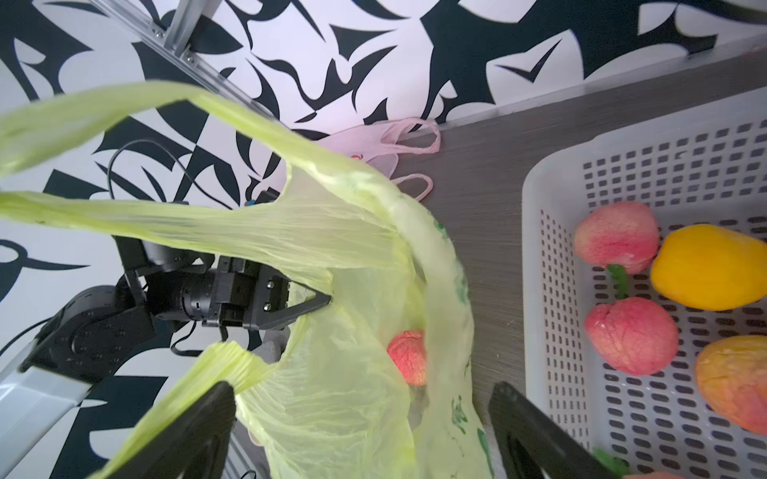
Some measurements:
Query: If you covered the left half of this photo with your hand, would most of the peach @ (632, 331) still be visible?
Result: yes
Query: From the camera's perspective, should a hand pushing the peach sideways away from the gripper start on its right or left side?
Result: left
